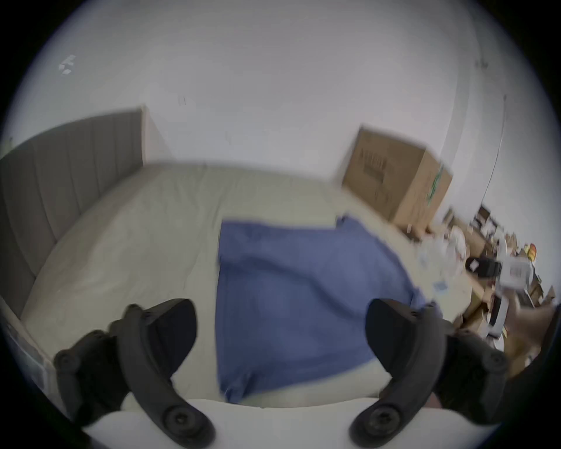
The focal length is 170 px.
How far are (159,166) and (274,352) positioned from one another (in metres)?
1.026

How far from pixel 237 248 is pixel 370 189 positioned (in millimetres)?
973

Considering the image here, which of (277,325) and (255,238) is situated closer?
(277,325)

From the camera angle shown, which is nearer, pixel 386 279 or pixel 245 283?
pixel 245 283

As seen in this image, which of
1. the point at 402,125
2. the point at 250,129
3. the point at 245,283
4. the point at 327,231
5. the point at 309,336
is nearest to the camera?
the point at 309,336

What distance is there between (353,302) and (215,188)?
2.162ft

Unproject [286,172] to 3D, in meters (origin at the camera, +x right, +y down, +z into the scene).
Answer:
(0.042, -0.357, 1.098)

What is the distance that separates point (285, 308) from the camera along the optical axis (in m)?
0.313

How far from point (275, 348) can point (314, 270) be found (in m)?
0.222

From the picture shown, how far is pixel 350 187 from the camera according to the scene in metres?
1.208

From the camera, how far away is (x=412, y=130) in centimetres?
110.7

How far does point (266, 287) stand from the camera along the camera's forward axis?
347 millimetres

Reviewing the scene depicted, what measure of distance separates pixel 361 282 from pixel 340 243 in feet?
0.522

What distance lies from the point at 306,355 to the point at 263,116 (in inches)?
44.98

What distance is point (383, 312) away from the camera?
0.230ft

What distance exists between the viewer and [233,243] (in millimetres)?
426

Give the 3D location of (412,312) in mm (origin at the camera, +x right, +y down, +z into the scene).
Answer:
(63, 42, 55)

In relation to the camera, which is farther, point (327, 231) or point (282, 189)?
point (282, 189)

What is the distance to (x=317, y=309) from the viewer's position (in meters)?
0.327

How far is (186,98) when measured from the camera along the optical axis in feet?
2.298

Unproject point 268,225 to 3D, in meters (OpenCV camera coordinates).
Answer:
(-0.038, 0.000, 0.537)

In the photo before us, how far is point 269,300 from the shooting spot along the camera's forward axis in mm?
320

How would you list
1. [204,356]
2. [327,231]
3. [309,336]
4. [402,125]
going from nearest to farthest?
1. [204,356]
2. [309,336]
3. [327,231]
4. [402,125]
